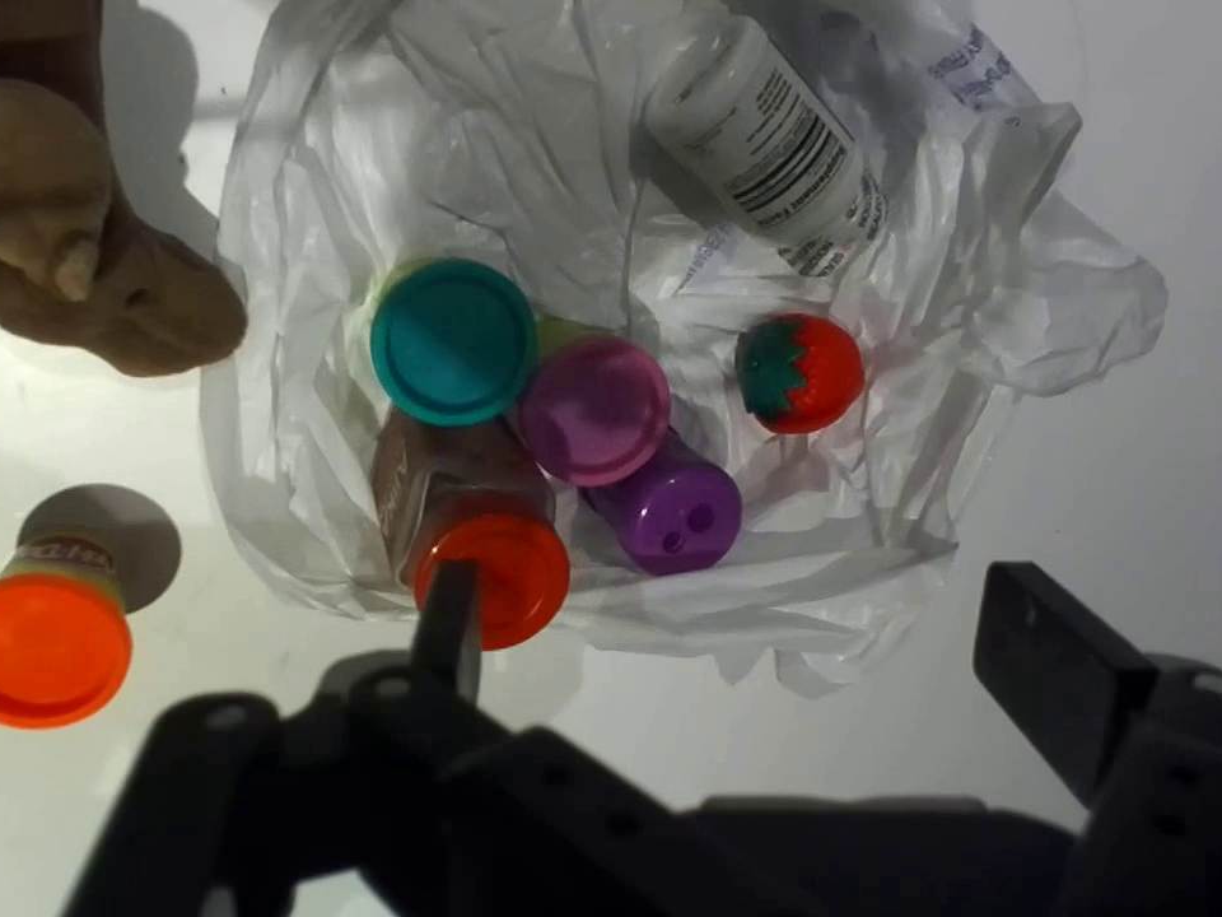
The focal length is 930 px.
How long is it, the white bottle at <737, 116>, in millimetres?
Best guess, 92 mm.

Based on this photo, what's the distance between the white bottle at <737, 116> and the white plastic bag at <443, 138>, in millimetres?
Close to 95 mm.

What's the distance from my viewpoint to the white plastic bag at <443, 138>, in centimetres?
Somewhere near 30.7 cm.

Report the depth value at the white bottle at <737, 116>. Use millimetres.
Approximately 288 mm.

